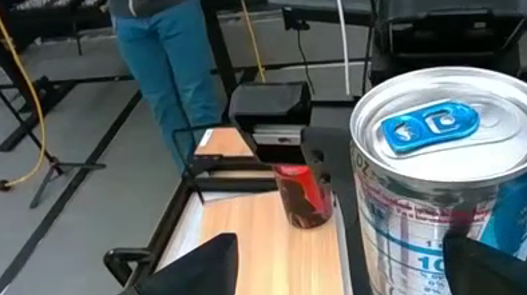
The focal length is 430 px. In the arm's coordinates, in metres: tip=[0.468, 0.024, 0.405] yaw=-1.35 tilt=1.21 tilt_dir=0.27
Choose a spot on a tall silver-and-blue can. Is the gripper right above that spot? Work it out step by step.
Tall silver-and-blue can: pixel (447, 210)
Where the gripper would land: below the picture
Offset right in the picture ≈ 0.027 m
Offset up in the picture ≈ 0.005 m
Picture right, in the arm's axes = (cos(yaw), sin(yaw)) = (cos(-1.35), sin(-1.35)) = (0.219, -0.976)
Picture up, in the arm's axes = (-sin(yaw), cos(yaw)) = (0.976, 0.219)
Move = offset right × picture right + offset up × picture up = 0.027 × (0.219, -0.976) + 0.005 × (0.976, 0.219) = (0.011, -0.025) m
Target = tip + move = (0.468, 0.024) + (0.011, -0.025) = (0.479, -0.001) m
Distance to move = √(0.011² + (-0.025)²) = 0.027 m
Lined up (within 0.02 m)? 0.027 ≥ 0.02, so no
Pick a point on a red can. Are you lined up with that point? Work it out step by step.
Red can: pixel (302, 192)
Where the gripper would land: below the picture
Offset right in the picture ≈ -0.052 m
Offset up in the picture ≈ 0.319 m
Picture right, in the arm's axes = (cos(yaw), sin(yaw)) = (cos(-1.35), sin(-1.35)) = (0.219, -0.976)
Picture up, in the arm's axes = (-sin(yaw), cos(yaw)) = (0.976, 0.219)
Move = offset right × picture right + offset up × picture up = -0.052 × (0.219, -0.976) + 0.319 × (0.976, 0.219) = (0.300, 0.121) m
Target = tip + move = (0.468, 0.024) + (0.300, 0.121) = (0.768, 0.145) m
Distance to move = √(0.300² + 0.121²) = 0.323 m
Lined up (within 0.02 m)? 0.323 ≥ 0.02, so no
